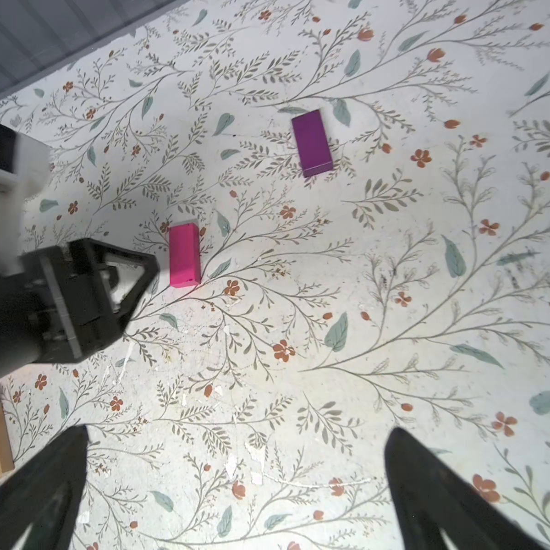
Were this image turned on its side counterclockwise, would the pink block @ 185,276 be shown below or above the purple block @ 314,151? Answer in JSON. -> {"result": "below"}
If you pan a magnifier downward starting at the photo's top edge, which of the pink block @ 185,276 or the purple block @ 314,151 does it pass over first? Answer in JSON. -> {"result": "the purple block"}
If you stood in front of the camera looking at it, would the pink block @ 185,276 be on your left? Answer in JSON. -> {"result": "no"}
